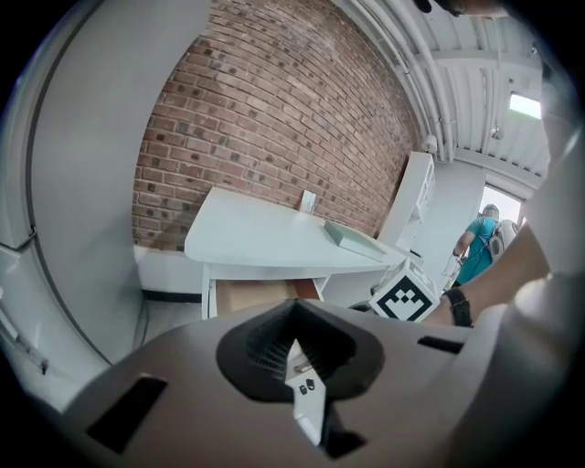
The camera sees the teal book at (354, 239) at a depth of 40.3 cm.
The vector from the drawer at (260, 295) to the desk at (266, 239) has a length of 23.3 cm.
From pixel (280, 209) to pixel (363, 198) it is 91.7 cm.
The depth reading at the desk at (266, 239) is 25.2 cm.
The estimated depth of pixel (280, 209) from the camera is 63.9 cm.
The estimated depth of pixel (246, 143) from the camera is 58.0 cm.
